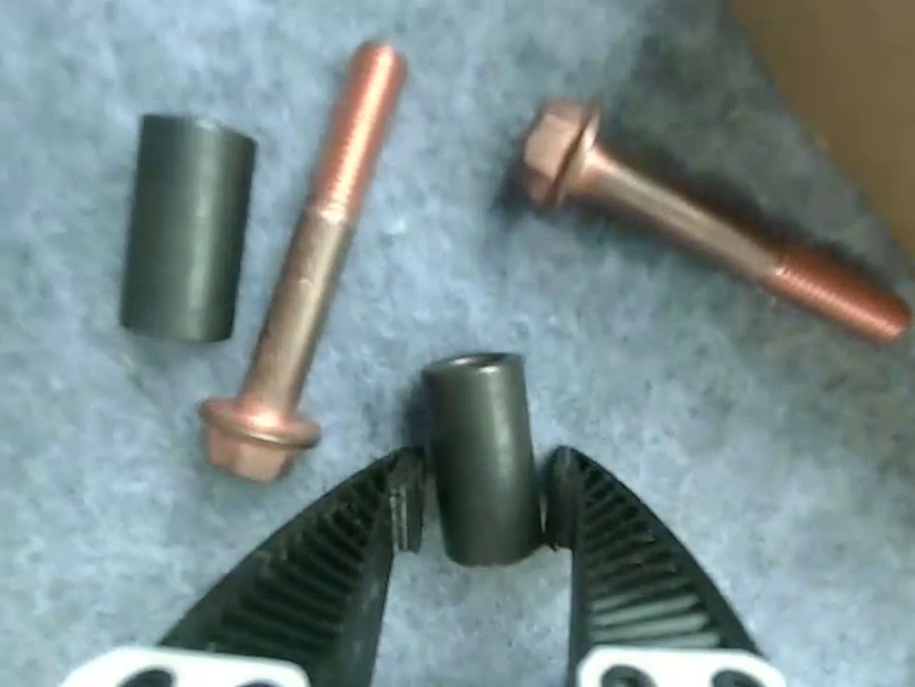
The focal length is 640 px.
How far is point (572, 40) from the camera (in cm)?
11.1
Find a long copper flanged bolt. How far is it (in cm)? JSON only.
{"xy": [255, 432], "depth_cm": 10.5}
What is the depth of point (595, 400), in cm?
11.9
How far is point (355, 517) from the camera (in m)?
0.104
